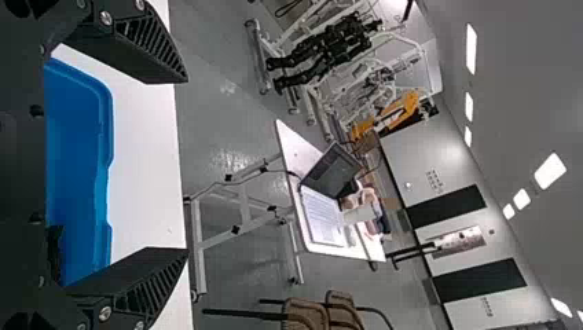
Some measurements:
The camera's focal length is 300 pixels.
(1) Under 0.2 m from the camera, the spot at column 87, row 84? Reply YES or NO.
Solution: NO
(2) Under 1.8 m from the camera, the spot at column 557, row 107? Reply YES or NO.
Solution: NO
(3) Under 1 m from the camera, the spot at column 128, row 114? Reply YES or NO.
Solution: YES
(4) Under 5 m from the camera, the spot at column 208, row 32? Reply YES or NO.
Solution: YES
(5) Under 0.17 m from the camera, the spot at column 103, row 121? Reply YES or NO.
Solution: NO
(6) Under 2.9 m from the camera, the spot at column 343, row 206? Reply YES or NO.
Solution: YES
